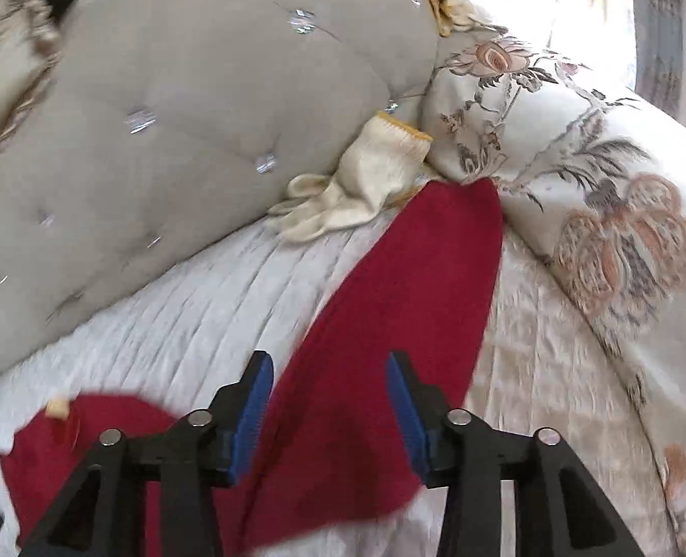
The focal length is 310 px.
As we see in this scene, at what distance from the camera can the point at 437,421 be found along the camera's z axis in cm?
7.7

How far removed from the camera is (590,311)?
179 millimetres

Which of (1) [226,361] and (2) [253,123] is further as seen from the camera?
(2) [253,123]

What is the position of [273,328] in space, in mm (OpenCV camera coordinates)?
(-52, 37, 228)

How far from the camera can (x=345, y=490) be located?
0.14m

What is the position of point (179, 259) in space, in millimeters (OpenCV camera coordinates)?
(-186, -22, 323)

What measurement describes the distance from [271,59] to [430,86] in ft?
0.59

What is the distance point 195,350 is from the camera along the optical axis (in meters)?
0.23

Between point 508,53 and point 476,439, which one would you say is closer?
point 476,439

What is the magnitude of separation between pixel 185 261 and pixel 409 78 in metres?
0.32

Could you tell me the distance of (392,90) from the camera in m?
0.28

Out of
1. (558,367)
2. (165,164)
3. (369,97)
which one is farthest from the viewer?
(369,97)

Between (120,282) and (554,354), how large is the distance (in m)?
0.43

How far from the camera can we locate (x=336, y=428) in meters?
0.17

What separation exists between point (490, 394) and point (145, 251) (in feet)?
1.15

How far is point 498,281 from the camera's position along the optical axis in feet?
0.71

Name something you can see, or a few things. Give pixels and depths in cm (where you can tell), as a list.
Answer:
- cream work glove (356, 190): 27.9 cm
- floral cushion (584, 175): 17.3 cm
- red garment (395, 303)

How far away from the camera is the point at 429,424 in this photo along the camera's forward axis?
0.08 meters
